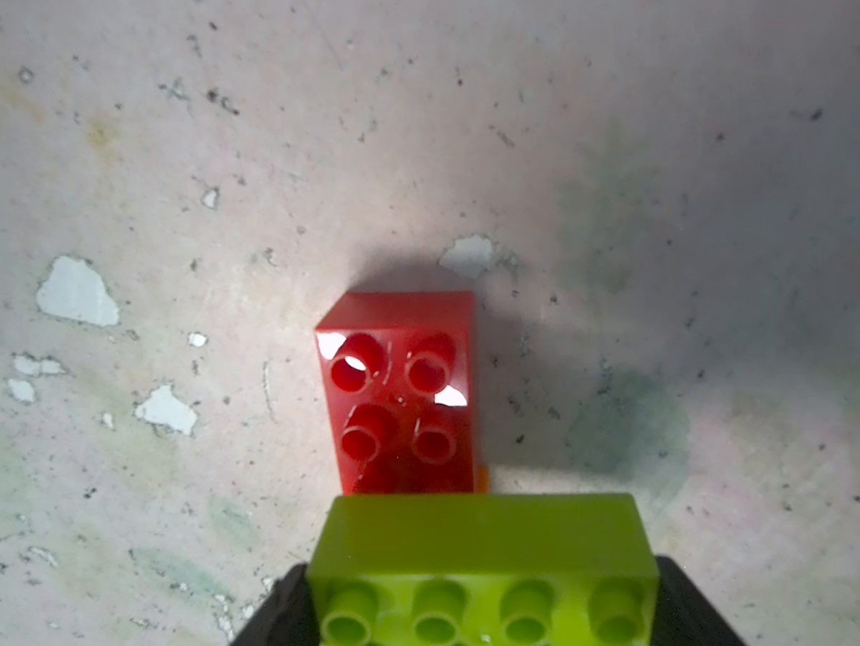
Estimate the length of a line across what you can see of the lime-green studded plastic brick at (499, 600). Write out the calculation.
Real span ≈ 5.7 cm
Edges: (314, 600), (654, 600)
Span in pixels = 654 - 314 = 340 px
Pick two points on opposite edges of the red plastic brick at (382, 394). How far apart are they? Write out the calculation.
Real span ≈ 3.0 cm
Edges: (327, 398), (472, 388)
Span in pixels = sqrt((472 - 327)^2 + (398 - 388)^2) = 145 px
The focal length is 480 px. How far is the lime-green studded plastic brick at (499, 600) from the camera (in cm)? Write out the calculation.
Distance from the camera = focal length * real span / span in pixels = 480 * 5.7 / 340 = 8.0 cm
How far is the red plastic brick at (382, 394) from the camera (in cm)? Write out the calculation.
Distance from the camera = focal length * real span / span in pixels = 480 * 3.0 / 145 = 9.9 cm
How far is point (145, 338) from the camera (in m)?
0.13
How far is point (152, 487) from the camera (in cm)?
14.5
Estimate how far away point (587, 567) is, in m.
0.08
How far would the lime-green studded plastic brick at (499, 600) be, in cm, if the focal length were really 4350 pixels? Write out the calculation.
Distance from the camera = focal length * real span / span in pixels = 4350 * 5.7 / 340 = 72.9 cm
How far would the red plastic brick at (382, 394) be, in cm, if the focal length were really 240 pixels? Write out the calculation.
Distance from the camera = focal length * real span / span in pixels = 240 * 3.0 / 145 = 5.0 cm
